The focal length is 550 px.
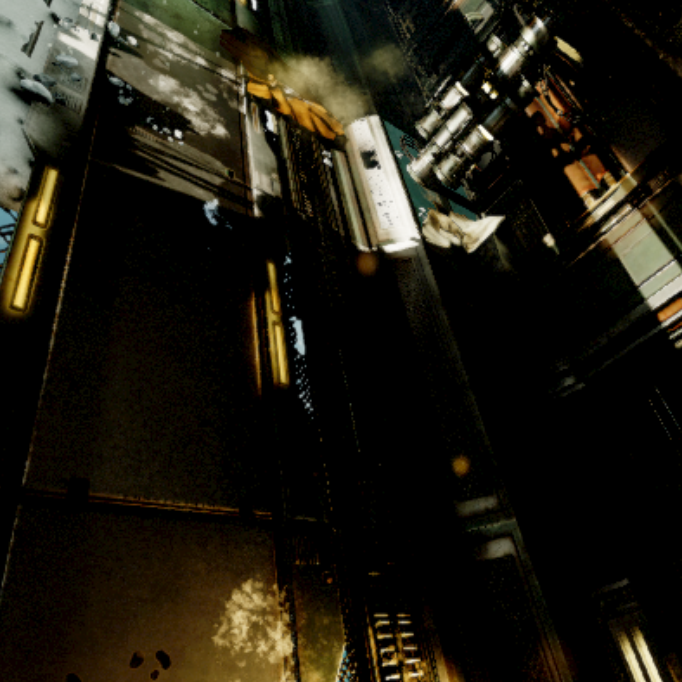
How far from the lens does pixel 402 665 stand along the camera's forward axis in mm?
3383

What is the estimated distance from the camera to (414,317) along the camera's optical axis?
5.94m

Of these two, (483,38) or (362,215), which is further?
(483,38)

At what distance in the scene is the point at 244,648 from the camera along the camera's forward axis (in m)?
2.96

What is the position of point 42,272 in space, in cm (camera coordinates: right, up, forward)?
(-179, 40, 374)

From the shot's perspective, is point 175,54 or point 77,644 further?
point 175,54

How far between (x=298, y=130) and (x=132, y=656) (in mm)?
6386

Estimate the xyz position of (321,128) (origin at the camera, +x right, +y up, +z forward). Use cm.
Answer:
(-20, 281, 774)

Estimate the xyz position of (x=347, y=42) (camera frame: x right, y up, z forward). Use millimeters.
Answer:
(197, 5167, 10129)

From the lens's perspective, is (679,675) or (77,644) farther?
(679,675)

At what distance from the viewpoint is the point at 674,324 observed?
17.7ft

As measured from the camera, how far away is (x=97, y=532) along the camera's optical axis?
116 inches

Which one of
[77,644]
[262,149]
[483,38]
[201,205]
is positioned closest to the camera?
[77,644]

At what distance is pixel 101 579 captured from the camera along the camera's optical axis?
111 inches

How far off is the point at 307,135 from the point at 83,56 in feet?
9.04

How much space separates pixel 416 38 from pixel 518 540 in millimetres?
11230

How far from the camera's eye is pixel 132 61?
19.9ft

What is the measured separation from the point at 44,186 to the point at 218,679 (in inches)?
133

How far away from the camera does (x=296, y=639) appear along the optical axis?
122 inches

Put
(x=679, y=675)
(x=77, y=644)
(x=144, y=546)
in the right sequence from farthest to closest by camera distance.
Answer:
(x=679, y=675) > (x=144, y=546) > (x=77, y=644)

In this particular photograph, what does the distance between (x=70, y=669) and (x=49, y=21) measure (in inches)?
212

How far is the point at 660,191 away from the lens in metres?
6.17

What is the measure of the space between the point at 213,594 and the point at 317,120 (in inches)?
252
